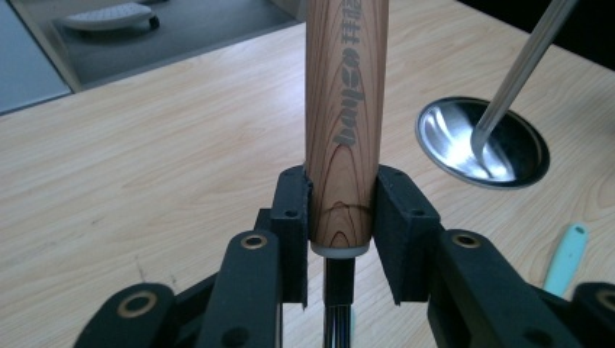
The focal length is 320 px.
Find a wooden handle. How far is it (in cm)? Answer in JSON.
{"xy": [347, 22], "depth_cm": 8.6}
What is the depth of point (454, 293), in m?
0.062
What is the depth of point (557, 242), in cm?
28.1
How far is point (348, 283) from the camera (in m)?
0.098
